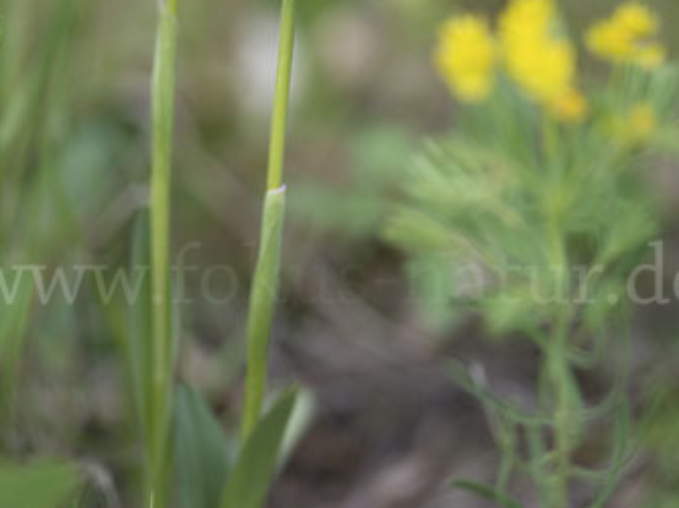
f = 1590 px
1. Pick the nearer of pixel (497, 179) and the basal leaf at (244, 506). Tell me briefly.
The basal leaf at (244, 506).
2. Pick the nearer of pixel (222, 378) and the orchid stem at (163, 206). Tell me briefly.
The orchid stem at (163, 206).
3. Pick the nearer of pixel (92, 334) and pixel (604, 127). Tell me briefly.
Pixel (604, 127).
